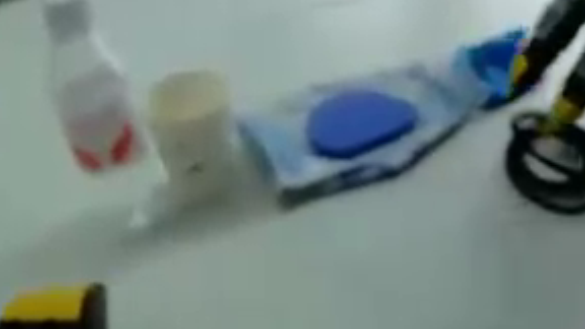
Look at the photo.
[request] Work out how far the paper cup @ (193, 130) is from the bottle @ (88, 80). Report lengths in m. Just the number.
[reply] 0.083
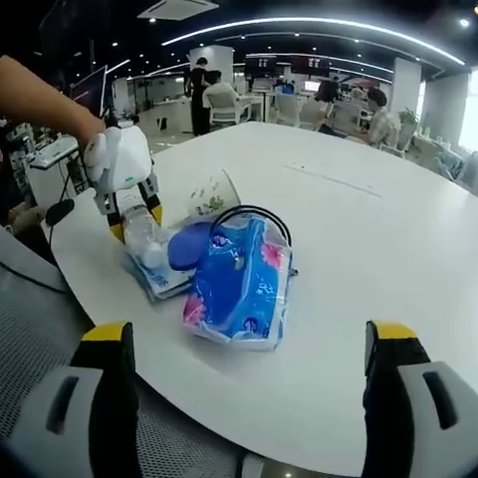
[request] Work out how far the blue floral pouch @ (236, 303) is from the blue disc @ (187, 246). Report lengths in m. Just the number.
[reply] 0.142
